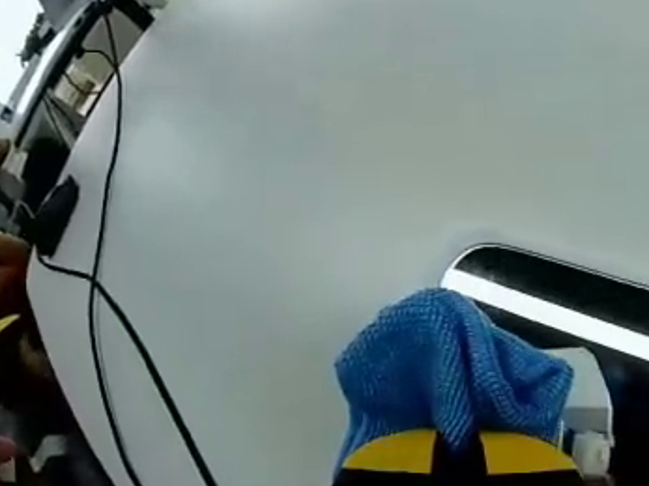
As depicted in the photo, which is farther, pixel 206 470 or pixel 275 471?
pixel 206 470

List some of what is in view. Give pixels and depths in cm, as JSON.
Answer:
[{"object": "white worktop", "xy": [565, 43], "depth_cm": 15.1}, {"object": "blue cleaning cloth", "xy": [444, 361], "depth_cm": 10.1}]

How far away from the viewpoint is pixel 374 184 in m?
0.177

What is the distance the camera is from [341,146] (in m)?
0.196

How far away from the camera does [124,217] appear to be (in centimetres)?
29.7

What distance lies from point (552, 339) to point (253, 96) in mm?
233

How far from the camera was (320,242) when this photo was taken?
18.2cm

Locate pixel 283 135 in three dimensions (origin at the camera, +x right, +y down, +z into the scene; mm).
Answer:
(-26, -62, 223)

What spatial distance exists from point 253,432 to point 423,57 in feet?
0.686

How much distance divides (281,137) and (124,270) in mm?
158

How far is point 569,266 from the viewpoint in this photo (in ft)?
0.385

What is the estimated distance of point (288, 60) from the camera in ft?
0.827

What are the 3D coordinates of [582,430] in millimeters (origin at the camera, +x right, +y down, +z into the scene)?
(75, 59, 90)

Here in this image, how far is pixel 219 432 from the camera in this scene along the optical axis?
18.0 cm

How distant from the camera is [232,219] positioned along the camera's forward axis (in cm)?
22.0

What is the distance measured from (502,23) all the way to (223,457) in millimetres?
271

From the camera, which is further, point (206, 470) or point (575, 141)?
point (206, 470)

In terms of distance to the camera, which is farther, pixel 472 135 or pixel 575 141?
pixel 472 135
